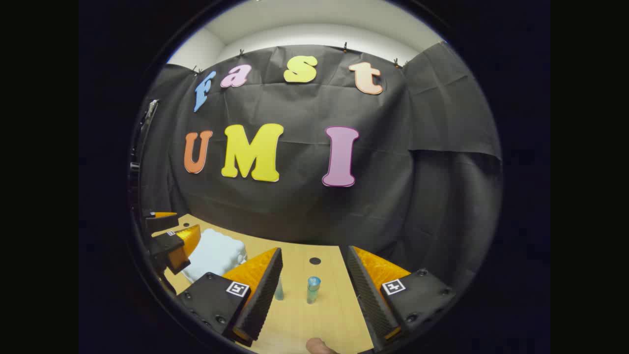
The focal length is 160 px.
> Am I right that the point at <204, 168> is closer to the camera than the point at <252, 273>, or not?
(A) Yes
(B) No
B
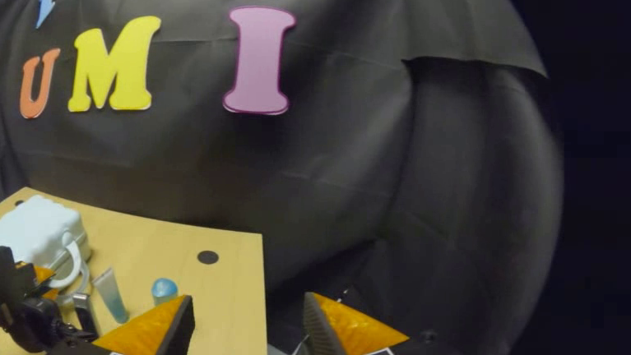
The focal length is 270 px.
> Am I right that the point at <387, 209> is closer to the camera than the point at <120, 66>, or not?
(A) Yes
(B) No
B
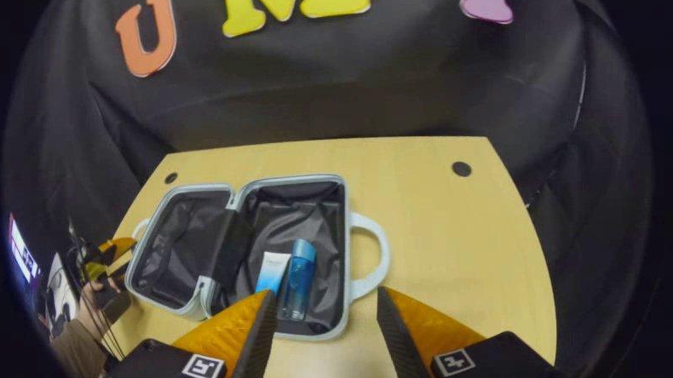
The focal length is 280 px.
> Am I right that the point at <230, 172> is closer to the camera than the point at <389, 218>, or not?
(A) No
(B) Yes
A
